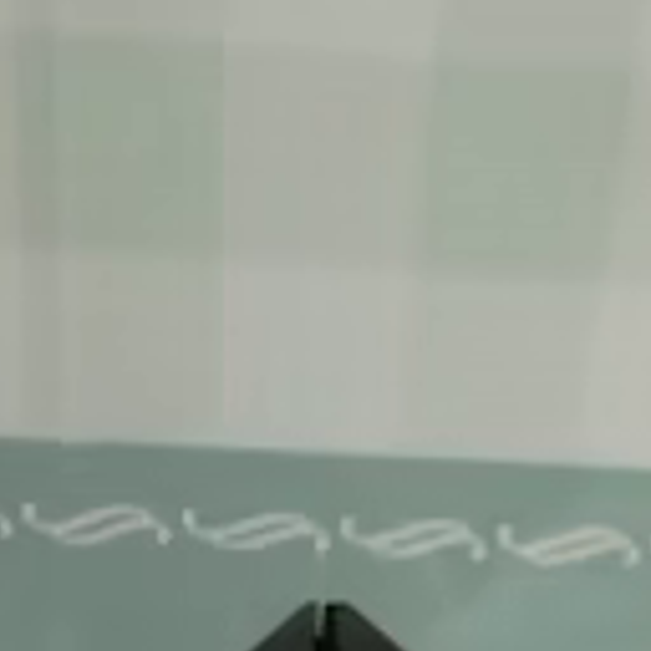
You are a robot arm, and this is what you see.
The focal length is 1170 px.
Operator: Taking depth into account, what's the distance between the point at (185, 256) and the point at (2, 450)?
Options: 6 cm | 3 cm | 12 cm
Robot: 6 cm
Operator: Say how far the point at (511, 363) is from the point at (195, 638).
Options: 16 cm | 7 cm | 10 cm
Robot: 10 cm
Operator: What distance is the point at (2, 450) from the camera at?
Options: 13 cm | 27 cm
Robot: 27 cm
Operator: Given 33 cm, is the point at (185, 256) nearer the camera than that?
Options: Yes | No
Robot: Yes
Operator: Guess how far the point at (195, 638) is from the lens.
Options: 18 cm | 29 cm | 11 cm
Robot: 29 cm
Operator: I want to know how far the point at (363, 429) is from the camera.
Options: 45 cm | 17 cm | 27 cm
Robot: 27 cm
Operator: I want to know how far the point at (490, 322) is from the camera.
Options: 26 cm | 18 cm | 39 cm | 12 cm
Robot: 26 cm
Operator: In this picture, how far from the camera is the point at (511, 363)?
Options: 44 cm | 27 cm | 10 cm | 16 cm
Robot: 27 cm
